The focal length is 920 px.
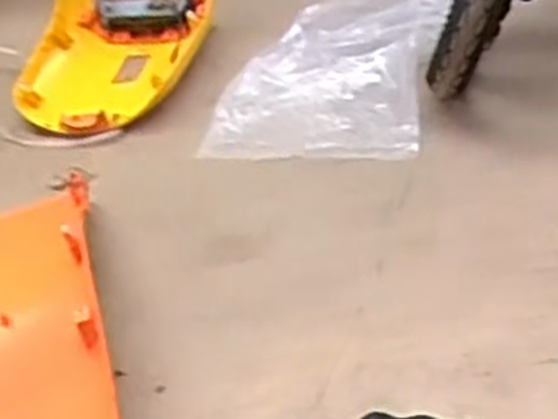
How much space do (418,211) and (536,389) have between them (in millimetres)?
352

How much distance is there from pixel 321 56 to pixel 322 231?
1.594 feet

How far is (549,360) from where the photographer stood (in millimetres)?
1010

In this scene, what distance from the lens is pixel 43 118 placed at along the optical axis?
1.684m

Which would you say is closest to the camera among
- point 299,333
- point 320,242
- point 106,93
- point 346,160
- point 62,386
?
point 62,386

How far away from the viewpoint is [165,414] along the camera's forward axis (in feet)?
3.444

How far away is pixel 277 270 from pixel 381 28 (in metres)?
0.682

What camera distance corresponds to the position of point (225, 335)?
3.824 ft

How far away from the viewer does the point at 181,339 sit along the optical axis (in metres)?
1.141

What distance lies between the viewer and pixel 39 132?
1.605 m

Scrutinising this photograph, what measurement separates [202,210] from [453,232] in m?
0.380

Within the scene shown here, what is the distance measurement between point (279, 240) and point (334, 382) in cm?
29.5

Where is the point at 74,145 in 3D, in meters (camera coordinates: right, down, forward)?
(-0.335, -0.104, 1.544)

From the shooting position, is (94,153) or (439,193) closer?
(439,193)

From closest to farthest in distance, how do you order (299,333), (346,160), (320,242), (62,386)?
(62,386), (299,333), (320,242), (346,160)

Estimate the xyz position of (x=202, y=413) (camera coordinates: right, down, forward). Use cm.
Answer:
(-8.5, 22.9, 104.7)

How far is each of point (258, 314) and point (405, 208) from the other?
25.9cm

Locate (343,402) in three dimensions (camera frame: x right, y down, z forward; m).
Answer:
(0.072, 0.213, 1.016)

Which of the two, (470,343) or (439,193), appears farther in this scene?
(439,193)

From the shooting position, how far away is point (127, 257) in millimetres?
1259

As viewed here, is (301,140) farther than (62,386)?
Yes

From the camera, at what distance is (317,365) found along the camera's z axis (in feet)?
3.530

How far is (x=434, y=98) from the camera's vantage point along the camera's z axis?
144.7 cm
